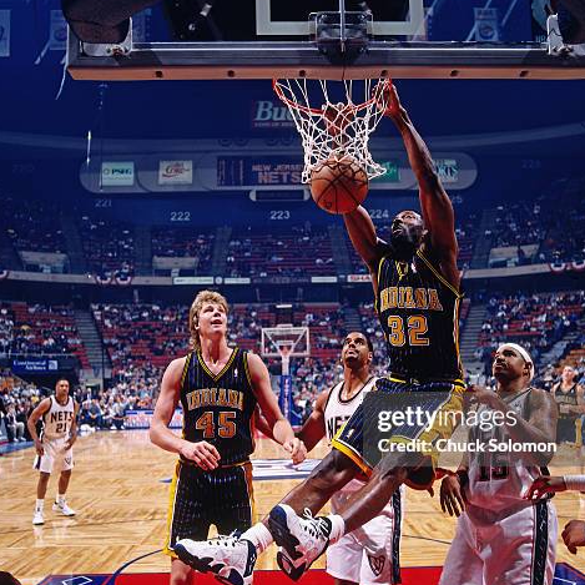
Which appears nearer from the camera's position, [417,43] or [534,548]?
[534,548]

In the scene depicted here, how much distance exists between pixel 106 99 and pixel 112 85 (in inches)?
84.0

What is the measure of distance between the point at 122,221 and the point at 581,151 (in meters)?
24.9

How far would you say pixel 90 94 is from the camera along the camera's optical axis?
27.9 metres

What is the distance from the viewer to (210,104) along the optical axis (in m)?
30.2

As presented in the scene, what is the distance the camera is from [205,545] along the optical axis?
2.39 m

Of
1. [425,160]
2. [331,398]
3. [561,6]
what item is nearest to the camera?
[425,160]

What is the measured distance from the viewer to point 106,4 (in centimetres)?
328

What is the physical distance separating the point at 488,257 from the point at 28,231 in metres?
23.6

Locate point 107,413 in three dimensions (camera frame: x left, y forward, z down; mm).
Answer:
(7158, 24000, 4693)

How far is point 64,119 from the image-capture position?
30.4 m

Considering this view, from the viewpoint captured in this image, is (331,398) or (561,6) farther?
(331,398)

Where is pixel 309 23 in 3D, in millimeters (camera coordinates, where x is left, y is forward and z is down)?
(-111, 3954, -1706)

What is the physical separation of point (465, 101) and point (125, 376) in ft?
65.9

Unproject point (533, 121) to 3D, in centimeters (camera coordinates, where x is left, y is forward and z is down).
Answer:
(-1204, 3111, -854)

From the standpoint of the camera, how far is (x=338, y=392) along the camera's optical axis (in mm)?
4465

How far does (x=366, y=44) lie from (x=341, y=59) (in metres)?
0.19

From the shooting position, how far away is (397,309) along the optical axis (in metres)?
3.33

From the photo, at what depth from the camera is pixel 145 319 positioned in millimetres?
31646

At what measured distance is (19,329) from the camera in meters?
28.1

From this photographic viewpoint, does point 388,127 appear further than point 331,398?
Yes

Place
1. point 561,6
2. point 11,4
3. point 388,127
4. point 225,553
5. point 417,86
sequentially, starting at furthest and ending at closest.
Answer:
point 388,127 → point 417,86 → point 11,4 → point 561,6 → point 225,553

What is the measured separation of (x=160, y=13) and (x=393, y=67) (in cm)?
155
